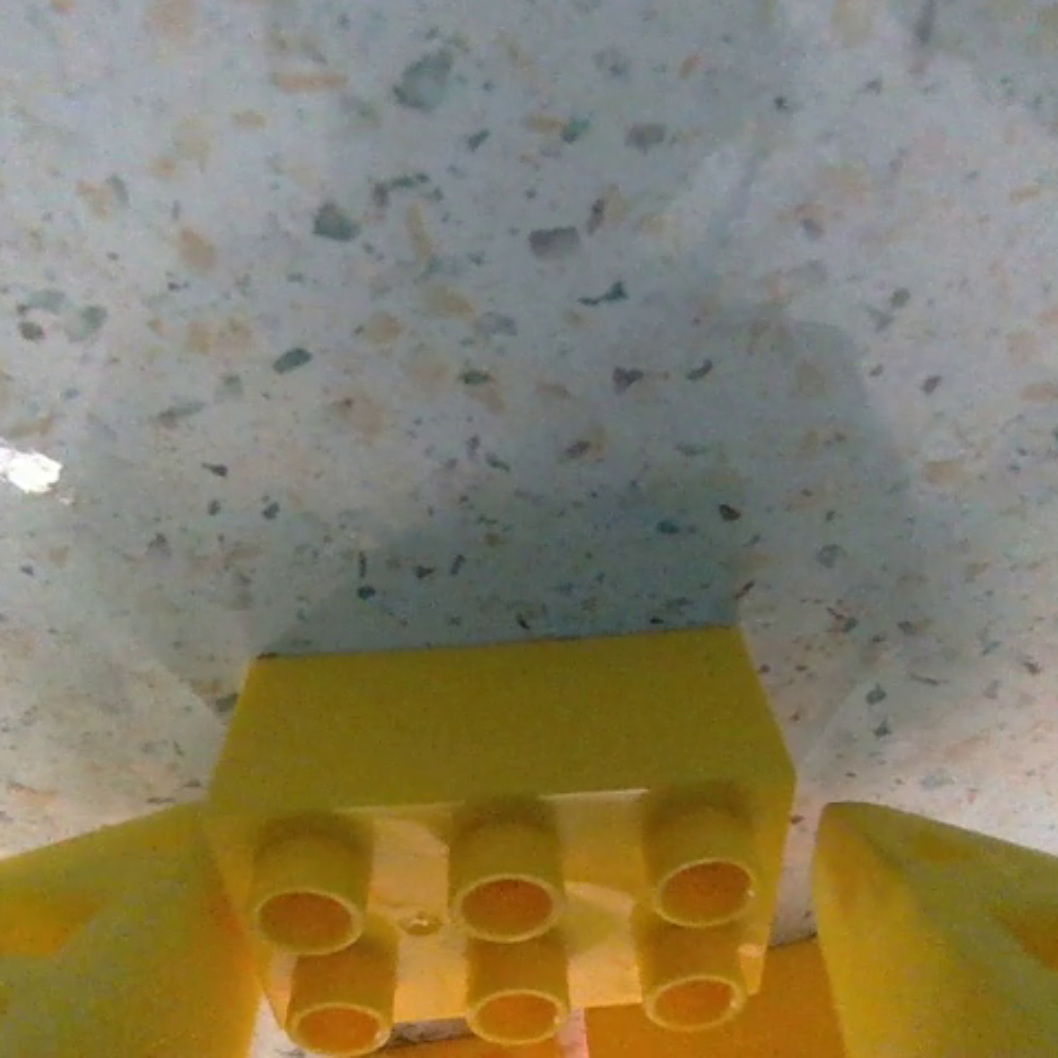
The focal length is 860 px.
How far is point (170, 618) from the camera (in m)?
0.080
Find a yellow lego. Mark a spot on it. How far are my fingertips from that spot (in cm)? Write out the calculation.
Where the fingertips would meet: at (547, 843), depth ≈ 9.3 cm
Yellow lego: at (503, 838), depth ≈ 6.7 cm
Ahead = object depth − fingertip depth = 6.7 − 9.3 = -2.6 cm
Right of the fingertips ≈ -0.4 cm
Down from the fingertips ≈ -1.0 cm
Total distance = √(ahead² + right² + down²) = √((-2.6)² + (-0.4)² + (-1.0)²) = 2.8 cm
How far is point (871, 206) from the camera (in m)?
0.064
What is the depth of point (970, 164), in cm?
6.3
